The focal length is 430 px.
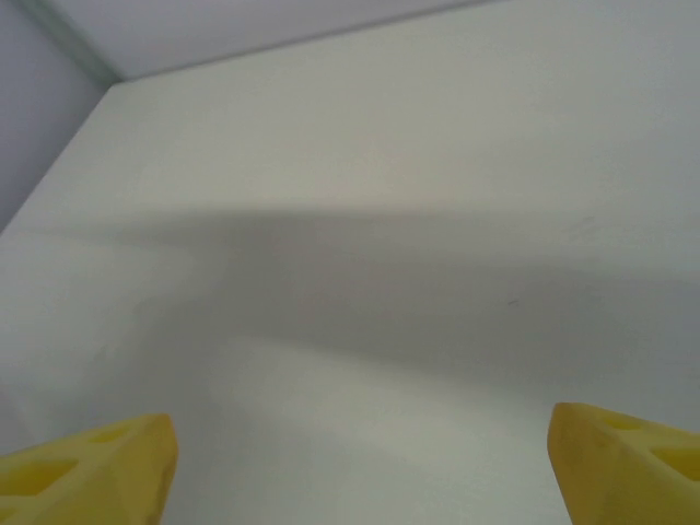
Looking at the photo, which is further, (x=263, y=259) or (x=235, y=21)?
(x=235, y=21)

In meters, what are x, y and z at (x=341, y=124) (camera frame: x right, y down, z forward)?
(-0.010, -0.136, 0.419)

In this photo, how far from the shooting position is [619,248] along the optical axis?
0.832ft

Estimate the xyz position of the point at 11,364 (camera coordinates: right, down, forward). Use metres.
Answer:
(-0.357, 0.107, 0.442)

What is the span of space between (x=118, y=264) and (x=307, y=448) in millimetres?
310

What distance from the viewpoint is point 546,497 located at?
0.209 metres

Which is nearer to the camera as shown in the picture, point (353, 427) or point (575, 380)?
point (575, 380)

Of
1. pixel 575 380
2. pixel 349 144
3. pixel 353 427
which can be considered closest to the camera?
pixel 575 380

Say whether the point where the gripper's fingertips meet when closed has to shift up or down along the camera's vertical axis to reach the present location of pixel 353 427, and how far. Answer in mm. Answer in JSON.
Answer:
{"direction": "down", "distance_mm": 67}

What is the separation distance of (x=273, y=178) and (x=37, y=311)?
0.312m

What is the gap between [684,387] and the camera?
8.21 inches

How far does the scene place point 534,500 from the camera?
0.689 ft

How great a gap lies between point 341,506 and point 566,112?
0.312 m

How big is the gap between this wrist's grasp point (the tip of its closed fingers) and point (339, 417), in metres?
0.189

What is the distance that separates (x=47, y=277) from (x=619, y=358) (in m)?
0.574

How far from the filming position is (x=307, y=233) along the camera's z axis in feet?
1.190

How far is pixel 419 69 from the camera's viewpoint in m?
0.411

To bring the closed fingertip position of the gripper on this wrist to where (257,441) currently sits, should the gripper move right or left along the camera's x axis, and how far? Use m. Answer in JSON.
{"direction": "left", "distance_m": 0.065}

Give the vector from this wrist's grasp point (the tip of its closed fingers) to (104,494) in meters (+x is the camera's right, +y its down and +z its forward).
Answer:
(-0.042, 0.003, -0.023)

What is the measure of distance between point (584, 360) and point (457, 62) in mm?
290

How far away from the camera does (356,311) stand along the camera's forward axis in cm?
30.6

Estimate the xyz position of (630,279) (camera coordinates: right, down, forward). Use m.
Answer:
(0.160, 0.010, 0.243)

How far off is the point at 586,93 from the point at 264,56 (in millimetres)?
400

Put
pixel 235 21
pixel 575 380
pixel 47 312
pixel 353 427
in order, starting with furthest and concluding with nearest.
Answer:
pixel 235 21 > pixel 47 312 > pixel 353 427 > pixel 575 380

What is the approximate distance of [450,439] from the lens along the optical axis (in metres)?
0.240

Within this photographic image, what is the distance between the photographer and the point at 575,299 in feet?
0.820

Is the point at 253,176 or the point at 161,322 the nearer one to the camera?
the point at 161,322
